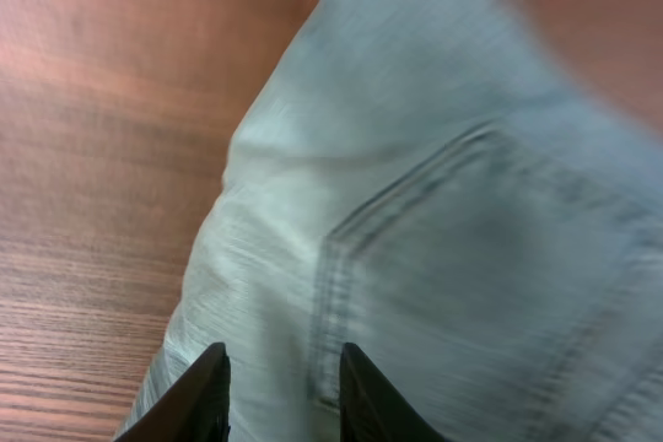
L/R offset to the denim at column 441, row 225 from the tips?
right: 3.0 inches
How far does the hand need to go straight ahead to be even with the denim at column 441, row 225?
4.2 inches
